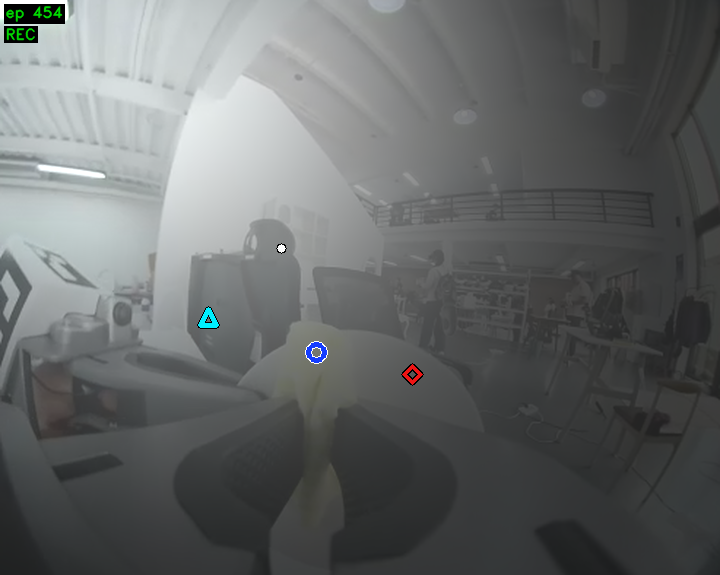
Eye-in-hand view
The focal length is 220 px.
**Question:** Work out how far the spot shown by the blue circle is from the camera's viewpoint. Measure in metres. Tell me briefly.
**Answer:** Roughly 0.105 metres.

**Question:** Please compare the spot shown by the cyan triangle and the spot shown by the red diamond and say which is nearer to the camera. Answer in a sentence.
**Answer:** That's the spot shown by the red diamond.

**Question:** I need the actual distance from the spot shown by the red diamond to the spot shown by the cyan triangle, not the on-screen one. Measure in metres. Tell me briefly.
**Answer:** ~1.520 metres

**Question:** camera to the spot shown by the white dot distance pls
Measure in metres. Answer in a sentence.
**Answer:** It's roughly 0.805 metres from the lens.

